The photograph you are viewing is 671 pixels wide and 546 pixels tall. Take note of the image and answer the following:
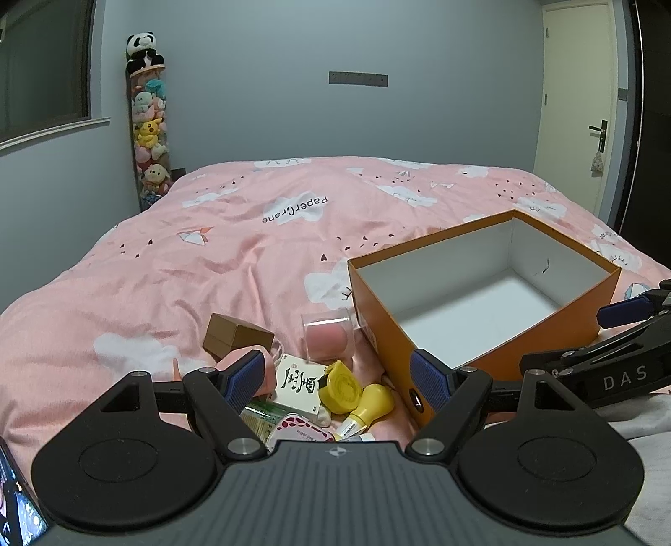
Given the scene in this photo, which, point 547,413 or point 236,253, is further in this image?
point 236,253

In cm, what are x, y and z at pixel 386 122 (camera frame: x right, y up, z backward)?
(34.3, 111.1, -200.2)

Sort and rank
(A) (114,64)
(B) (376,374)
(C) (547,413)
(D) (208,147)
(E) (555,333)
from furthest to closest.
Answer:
(D) (208,147)
(A) (114,64)
(B) (376,374)
(E) (555,333)
(C) (547,413)

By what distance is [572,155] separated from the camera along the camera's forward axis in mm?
1757

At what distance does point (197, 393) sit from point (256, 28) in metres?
2.285

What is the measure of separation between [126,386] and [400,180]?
1.043 meters

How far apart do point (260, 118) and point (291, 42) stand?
58.6 centimetres

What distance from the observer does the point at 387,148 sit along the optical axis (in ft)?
6.904

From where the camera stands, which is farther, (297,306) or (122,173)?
(122,173)

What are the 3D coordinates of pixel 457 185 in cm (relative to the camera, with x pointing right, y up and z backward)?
(45.6, 35.9, -109.5)

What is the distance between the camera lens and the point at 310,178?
817 mm

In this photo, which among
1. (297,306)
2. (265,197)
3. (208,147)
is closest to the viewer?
(297,306)

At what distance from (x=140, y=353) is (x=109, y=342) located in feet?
0.115

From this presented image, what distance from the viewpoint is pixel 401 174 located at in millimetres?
1156

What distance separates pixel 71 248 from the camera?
44.19 inches

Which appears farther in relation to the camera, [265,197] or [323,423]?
[265,197]

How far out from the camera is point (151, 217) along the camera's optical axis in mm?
694

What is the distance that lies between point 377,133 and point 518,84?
4.290 ft

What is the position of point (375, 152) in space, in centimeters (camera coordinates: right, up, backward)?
(27.3, 91.4, -211.2)

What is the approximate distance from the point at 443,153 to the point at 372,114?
622 millimetres

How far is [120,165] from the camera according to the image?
5.091 feet

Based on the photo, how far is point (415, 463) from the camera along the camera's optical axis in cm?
5.5

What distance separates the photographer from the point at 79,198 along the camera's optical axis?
3.814 feet
